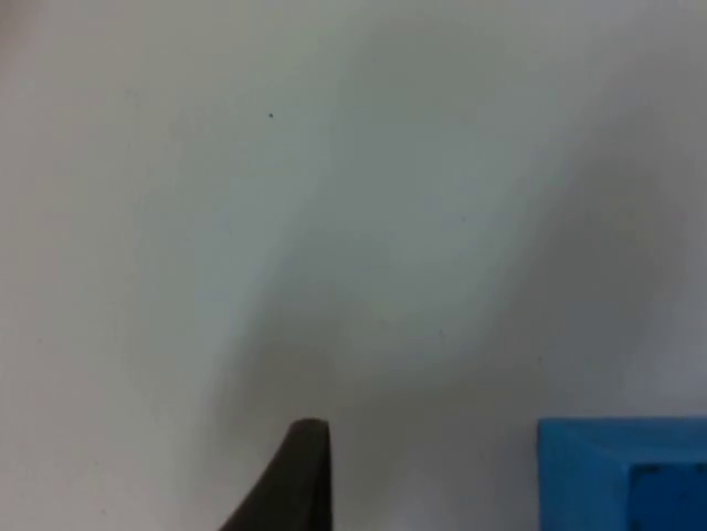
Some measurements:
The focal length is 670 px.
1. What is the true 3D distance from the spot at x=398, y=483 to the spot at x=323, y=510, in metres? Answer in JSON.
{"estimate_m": 0.035}
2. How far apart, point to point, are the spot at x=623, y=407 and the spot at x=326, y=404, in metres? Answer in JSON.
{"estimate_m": 0.057}
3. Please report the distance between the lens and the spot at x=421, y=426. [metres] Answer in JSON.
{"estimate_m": 0.130}
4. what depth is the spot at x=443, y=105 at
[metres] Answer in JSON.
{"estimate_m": 0.136}
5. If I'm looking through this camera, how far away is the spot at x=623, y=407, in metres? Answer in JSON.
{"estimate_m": 0.129}
